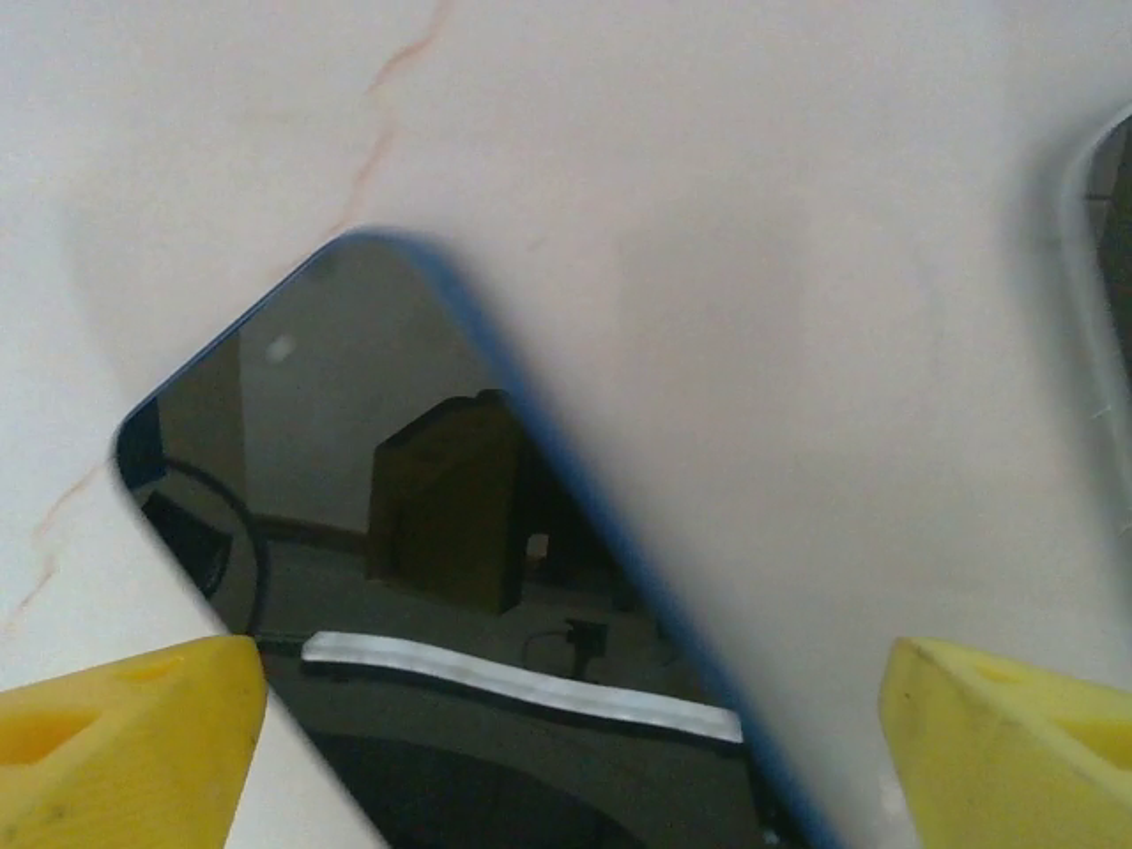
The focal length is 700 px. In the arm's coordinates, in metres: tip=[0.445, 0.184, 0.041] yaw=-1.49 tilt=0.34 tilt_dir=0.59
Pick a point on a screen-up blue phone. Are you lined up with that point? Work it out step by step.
Screen-up blue phone: at (356, 444)
Where the gripper would land: (590, 618)
Error right in the picture ≈ -0.038 m
Error up in the picture ≈ 0.027 m
Picture right, in the arm's axes = (cos(yaw), sin(yaw)) = (cos(-1.49), sin(-1.49)) = (0.081, -0.997)
Picture up, in the arm's axes = (-sin(yaw), cos(yaw)) = (0.997, 0.081)
Move = error right × picture right + error up × picture up = -0.038 × (0.081, -0.997) + 0.027 × (0.997, 0.081) = (0.024, 0.040) m
Target = tip + move = (0.445, 0.184) + (0.024, 0.040) = (0.469, 0.224) m
Length of the move = √(0.024² + 0.040²) = 0.047 m
Lined up (within 0.02 m)? 0.047 ≥ 0.02, so no
